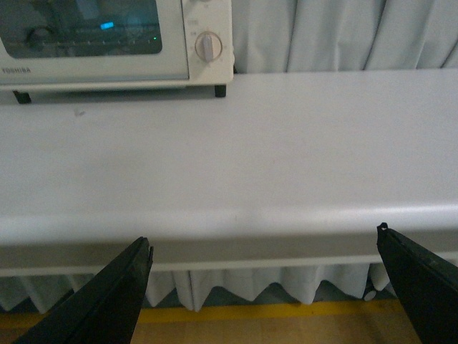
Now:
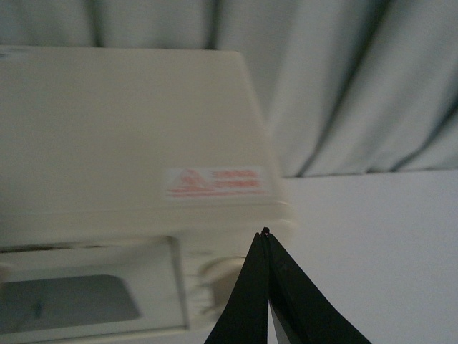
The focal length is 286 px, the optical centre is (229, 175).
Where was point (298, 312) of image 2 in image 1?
on the gripper
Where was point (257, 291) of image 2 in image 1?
on the gripper
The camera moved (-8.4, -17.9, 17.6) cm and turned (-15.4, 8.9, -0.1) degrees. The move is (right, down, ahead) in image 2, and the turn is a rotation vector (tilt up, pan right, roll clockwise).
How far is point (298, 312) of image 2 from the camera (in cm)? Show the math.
Match in image 1: it moves with the camera, so can't triangulate
Estimated depth ≈ 6.4 cm
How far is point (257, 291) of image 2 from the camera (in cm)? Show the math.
Match in image 1: it moves with the camera, so can't triangulate
Estimated depth ≈ 7.1 cm
